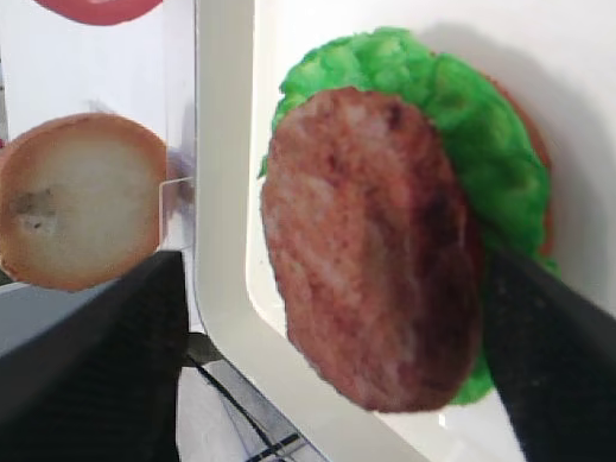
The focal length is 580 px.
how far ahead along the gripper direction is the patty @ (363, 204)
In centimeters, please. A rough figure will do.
Close to 2 centimeters.

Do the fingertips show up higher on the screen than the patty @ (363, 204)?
No.

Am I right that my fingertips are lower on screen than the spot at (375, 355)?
No.

